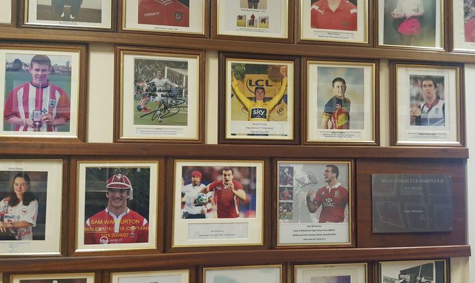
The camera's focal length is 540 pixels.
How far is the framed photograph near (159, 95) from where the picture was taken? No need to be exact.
Approximately 224 centimeters.
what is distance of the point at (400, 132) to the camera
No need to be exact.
Approximately 237 centimeters.
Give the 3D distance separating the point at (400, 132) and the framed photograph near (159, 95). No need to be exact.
Approximately 106 centimeters.
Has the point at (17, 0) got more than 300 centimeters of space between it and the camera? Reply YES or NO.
NO.
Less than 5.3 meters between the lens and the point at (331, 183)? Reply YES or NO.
YES.
